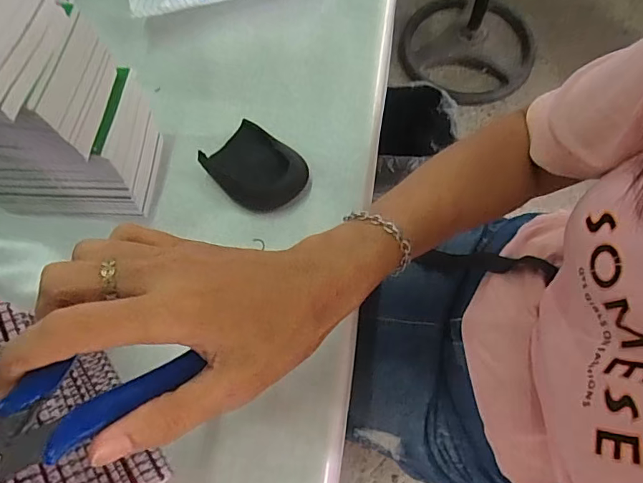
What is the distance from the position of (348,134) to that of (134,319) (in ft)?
0.991

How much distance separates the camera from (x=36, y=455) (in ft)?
0.591

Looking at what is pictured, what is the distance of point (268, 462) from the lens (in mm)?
362

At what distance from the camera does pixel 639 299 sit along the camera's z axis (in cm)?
25.6

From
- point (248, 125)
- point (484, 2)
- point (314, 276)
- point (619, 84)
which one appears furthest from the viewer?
point (484, 2)

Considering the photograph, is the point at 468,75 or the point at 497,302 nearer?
the point at 497,302

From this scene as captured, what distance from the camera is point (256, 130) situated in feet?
1.394

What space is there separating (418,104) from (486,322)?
2.190 feet

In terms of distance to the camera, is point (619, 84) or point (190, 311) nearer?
point (190, 311)

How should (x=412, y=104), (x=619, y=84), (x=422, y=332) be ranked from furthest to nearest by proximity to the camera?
(x=412, y=104) → (x=422, y=332) → (x=619, y=84)

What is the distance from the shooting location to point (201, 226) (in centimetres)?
42.9

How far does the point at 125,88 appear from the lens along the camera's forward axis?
381 mm

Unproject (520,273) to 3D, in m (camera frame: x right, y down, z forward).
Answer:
(0.180, 0.028, 0.429)

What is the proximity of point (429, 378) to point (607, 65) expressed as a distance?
1.144 feet

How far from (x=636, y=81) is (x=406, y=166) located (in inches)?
26.81

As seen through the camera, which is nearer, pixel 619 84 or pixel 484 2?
pixel 619 84

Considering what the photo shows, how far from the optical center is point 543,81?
4.218 ft

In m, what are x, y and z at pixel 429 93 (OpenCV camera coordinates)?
(0.227, -0.310, 0.990)

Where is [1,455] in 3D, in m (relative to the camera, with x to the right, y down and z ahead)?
(-0.112, 0.075, 0.174)

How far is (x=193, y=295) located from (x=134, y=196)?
23.0 centimetres

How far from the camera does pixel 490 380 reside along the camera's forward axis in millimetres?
427

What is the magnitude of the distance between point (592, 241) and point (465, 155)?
99 mm

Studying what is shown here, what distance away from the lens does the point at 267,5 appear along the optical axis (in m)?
0.489
